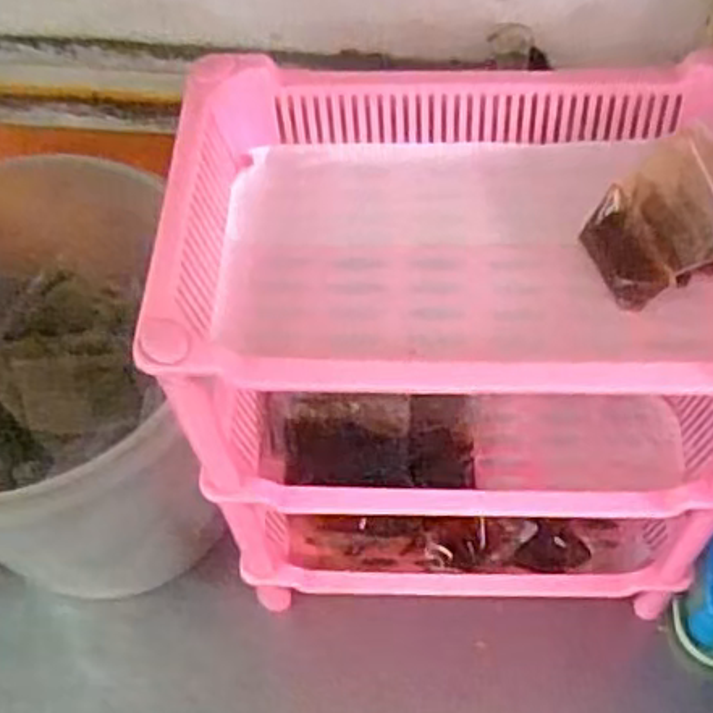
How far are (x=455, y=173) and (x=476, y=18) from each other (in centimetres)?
12.0

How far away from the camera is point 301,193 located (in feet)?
1.73

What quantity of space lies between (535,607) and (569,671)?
5.0cm

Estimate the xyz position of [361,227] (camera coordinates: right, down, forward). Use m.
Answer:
(0.003, -0.070, 0.516)

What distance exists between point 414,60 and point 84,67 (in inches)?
8.56

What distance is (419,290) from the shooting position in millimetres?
495

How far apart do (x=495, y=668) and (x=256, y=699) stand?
17.0cm

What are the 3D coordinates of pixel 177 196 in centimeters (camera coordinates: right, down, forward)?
(-8.7, -7.8, 46.9)

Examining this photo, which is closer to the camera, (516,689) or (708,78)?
(708,78)

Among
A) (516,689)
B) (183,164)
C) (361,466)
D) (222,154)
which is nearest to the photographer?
(183,164)

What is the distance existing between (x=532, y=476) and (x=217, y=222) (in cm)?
24.7

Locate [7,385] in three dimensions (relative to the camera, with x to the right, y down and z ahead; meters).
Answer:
(-0.253, 0.021, 0.700)

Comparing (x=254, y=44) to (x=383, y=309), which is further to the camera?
(x=254, y=44)

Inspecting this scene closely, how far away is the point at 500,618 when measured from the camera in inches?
26.73

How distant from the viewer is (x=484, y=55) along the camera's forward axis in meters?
0.60

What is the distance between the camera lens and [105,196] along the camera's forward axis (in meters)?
0.73

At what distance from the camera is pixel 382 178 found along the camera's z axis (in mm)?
531

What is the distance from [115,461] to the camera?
535 millimetres

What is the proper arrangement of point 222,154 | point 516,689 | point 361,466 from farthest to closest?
point 516,689 > point 361,466 > point 222,154

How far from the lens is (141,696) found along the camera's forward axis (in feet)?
2.20

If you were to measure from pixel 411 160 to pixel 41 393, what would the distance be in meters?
0.34

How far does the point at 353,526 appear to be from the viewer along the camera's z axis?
2.320 ft
